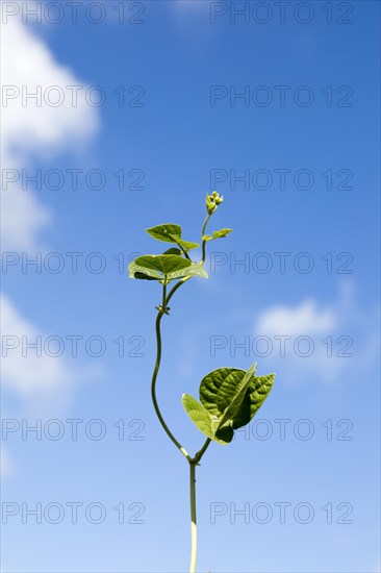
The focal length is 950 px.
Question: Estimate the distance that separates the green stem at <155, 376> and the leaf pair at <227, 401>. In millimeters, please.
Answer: around 78 mm

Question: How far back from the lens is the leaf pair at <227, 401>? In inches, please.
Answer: around 35.0 in

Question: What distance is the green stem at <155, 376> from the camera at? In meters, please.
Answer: around 0.857 m

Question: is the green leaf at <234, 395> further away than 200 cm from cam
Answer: no

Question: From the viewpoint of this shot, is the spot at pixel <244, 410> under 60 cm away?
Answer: no

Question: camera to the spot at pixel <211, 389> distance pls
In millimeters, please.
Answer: around 891 mm

